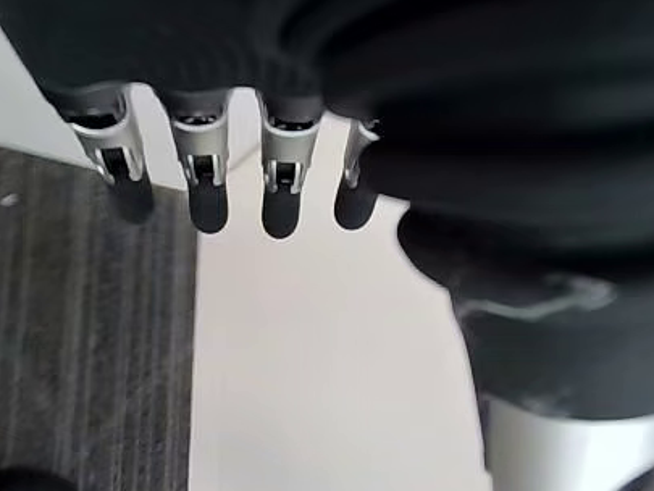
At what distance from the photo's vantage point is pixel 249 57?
78 millimetres

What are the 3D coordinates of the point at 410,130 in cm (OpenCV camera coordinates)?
(0.9, -1.2, 6.0)

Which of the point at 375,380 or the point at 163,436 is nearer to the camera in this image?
the point at 375,380

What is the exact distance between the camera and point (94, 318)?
58.6 centimetres

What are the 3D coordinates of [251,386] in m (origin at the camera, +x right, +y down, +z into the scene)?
(-0.077, 0.145, 0.501)

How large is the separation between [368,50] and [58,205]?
626mm

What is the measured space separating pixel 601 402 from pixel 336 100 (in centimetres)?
4.7

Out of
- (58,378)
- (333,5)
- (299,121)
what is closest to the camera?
(333,5)

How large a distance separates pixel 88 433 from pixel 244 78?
0.59 m

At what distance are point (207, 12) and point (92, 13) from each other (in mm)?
15

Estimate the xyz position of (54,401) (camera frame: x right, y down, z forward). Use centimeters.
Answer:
(-30.9, 17.5, 53.8)

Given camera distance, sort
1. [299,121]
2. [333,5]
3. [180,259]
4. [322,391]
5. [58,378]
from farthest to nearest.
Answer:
[180,259], [58,378], [322,391], [299,121], [333,5]

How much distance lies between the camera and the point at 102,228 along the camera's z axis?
618 mm

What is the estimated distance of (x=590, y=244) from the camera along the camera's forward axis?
50 mm

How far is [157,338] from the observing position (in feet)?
2.04

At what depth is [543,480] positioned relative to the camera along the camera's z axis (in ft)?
0.20

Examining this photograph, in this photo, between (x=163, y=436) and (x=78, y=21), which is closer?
(x=78, y=21)

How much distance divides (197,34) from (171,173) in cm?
61.4

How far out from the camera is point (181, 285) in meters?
0.66

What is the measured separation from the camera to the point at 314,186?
1.535 ft

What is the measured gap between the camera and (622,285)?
0.05 m

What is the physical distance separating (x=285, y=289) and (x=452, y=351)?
0.22 meters
